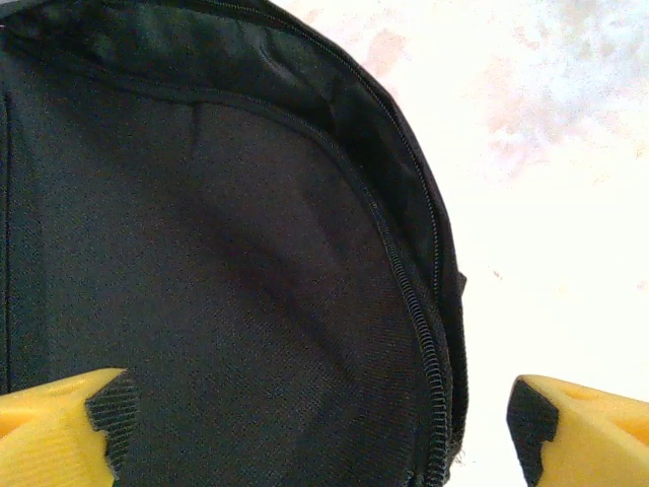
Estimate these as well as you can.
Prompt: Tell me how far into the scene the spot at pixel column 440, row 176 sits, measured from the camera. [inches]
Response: 10.5in, roughly.

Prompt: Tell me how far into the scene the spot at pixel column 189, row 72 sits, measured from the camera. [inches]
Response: 8.2in, roughly.

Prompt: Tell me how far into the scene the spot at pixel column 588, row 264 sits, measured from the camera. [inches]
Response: 9.9in, roughly.

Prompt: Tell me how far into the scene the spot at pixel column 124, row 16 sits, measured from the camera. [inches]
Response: 7.9in, roughly.

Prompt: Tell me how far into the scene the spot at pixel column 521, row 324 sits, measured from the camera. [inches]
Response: 9.8in, roughly.

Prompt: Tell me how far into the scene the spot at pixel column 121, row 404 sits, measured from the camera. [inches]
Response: 3.5in, roughly.

